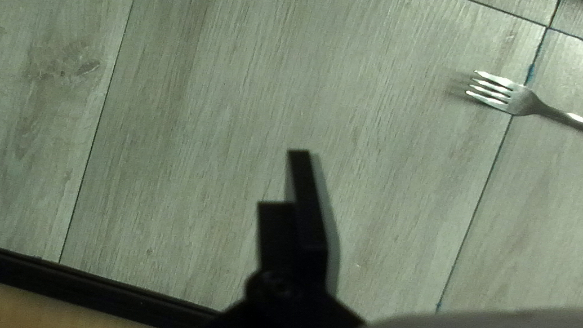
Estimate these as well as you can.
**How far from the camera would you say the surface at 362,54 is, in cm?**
Around 47.2cm.

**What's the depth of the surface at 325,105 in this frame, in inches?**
Around 18.7in.

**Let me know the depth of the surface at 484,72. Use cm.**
Around 48.4cm.

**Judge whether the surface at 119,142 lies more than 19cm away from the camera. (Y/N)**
Y.

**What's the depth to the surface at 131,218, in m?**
Around 0.470m.

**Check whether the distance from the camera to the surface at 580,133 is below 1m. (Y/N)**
Y.

